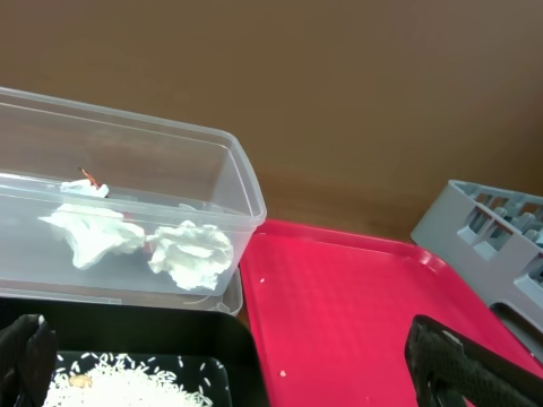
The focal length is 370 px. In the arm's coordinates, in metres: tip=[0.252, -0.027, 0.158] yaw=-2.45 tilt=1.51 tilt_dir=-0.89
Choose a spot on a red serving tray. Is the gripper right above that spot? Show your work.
Red serving tray: at (339, 286)
Going straight down, the gripper lands: below the picture
Gap right in the picture ≈ 0.167 m
Gap up in the picture ≈ 0.243 m
Picture right, in the arm's axes = (cos(yaw), sin(yaw)) = (cos(-2.45), sin(-2.45)) = (-0.770, -0.638)
Picture up, in the arm's axes = (-sin(yaw), cos(yaw)) = (0.638, -0.770)
Move = gap right × picture right + gap up × picture up = 0.167 × (-0.770, -0.638) + 0.243 × (0.638, -0.770) = (0.026, -0.294) m
New position = tip + move = (0.252, -0.027) + (0.026, -0.294) = (0.278, -0.321) m
Length of the move = √(0.026² + (-0.294)²) = 0.295 m
Lined up (within 0.02 m)? 0.295 ≥ 0.02, so no
